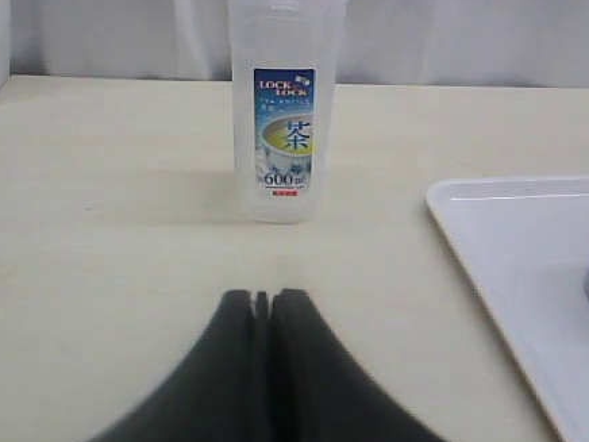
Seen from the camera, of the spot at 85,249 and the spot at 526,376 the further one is the spot at 85,249.
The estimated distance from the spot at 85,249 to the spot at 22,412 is 0.132 m.
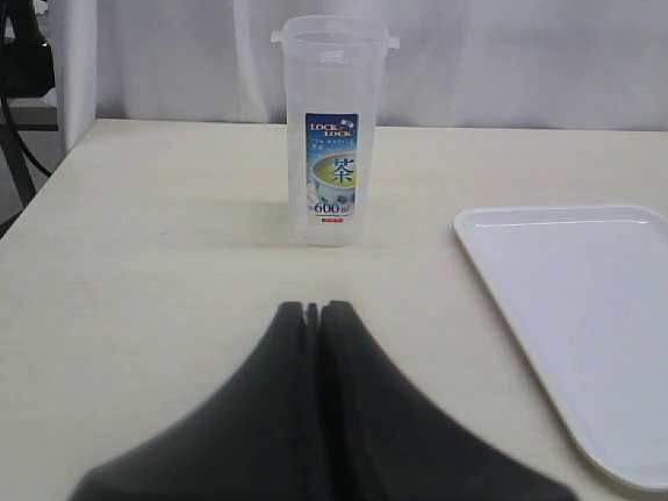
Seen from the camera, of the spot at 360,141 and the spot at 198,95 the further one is the spot at 198,95.
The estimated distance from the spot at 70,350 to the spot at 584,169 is 0.514 m.
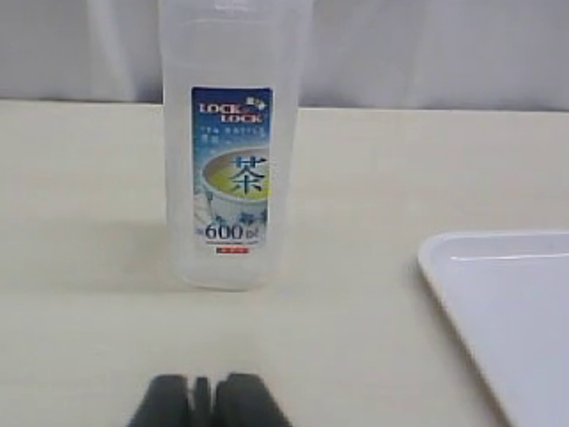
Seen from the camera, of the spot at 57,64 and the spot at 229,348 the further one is the spot at 57,64.
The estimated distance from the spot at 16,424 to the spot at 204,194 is 0.143 m.
